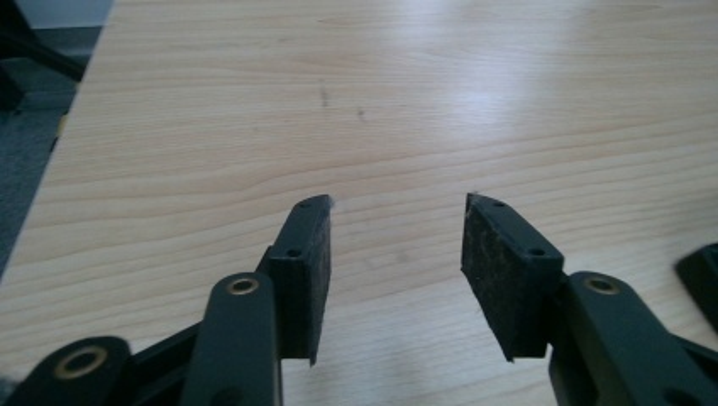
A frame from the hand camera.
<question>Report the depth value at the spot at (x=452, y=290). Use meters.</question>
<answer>0.160</answer>
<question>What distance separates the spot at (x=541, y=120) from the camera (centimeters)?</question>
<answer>23.4</answer>
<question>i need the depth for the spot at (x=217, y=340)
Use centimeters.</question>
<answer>5.6</answer>
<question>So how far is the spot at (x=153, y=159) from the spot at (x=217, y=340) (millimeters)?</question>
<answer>171</answer>
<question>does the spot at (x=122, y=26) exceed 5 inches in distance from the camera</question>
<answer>yes</answer>
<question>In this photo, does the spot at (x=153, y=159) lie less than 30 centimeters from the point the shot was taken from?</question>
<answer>yes</answer>
